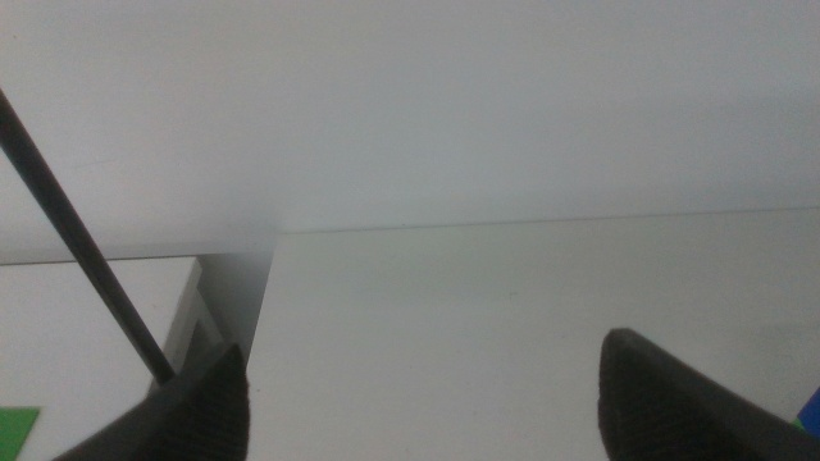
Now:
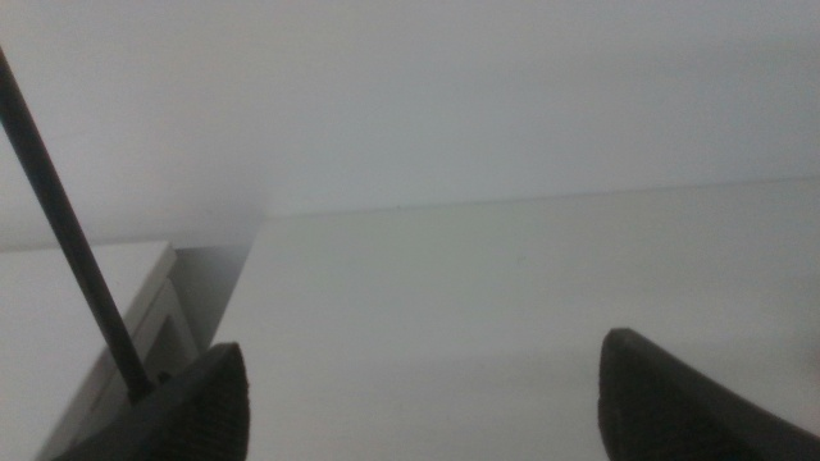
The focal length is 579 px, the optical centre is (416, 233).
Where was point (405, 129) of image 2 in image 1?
[412, 162]
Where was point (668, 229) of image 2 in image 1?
[650, 262]
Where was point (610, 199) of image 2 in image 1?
[601, 220]
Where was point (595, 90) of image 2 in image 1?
[593, 130]
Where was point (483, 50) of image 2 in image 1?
[488, 97]
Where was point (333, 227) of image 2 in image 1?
[345, 244]
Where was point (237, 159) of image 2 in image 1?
[253, 184]
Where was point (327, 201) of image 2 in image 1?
[338, 218]
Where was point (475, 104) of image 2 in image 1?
[479, 141]
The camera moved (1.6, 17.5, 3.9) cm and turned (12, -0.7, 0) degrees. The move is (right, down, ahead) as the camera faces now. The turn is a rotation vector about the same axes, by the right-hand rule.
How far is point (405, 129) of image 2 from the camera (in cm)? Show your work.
Same point in image 1: (412, 162)
Lens distortion: small
With the camera's turn undone = (412, 162) rotated by (-12, 0.7, 0) degrees = (419, 284)
Parallax in y = 284 − 129 = 155 px
Pixels from centre = 284 − 233 = 51 px
Depth = (focal length × move down − pixels from centre × move ahead) ÷ parallax = (579 × 17.5 − 51 × 3.9) ÷ 155 = (10132.5 − 198.9) ÷ 155 = 9933.6 ÷ 155 = 64.1 cm
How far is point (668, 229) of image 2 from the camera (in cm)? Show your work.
Same point in image 1: (650, 262)
Lens distortion: small
With the camera's turn undone = (650, 262) rotated by (-12, 0.7, 0) degrees = (666, 387)
Parallax in y = 387 − 229 = 158 px
Pixels from centre = 387 − 233 = 154 px
Depth = (focal length × move down − pixels from centre × move ahead) ÷ parallax = (579 × 17.5 − 154 × 3.9) ÷ 158 = (10132.5 − 600.6) ÷ 158 = 9531.9 ÷ 158 = 60.3 cm
